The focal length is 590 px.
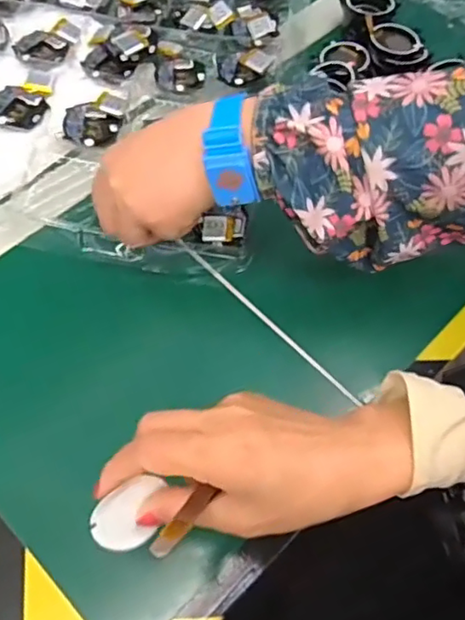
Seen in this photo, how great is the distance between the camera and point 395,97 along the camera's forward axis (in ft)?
1.038

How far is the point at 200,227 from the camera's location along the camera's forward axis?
0.457m

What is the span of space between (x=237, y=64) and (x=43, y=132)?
0.171m

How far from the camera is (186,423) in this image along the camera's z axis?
0.959 ft

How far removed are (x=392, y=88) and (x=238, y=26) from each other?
260 millimetres

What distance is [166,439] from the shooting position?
28.4cm

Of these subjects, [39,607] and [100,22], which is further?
[100,22]

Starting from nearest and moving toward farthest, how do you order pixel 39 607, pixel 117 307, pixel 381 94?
1. pixel 381 94
2. pixel 39 607
3. pixel 117 307

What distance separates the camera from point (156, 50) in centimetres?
50.8

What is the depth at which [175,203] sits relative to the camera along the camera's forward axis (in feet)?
1.226

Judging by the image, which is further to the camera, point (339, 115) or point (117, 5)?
point (117, 5)

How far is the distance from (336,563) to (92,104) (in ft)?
1.411

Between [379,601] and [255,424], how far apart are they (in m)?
0.272

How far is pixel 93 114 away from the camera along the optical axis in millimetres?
491

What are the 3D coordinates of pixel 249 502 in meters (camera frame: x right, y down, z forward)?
(0.010, 0.090, 0.280)

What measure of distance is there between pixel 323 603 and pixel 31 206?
0.395 meters

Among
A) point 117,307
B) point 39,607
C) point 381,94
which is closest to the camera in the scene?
point 381,94

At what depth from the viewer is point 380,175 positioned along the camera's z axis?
32.1cm

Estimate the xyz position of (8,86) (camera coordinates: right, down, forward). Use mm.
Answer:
(-180, -184, 496)

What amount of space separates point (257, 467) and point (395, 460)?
0.230 feet

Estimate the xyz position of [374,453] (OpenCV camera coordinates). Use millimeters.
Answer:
(71, 70, 286)

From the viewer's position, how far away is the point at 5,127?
48.3cm

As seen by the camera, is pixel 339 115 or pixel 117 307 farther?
pixel 117 307
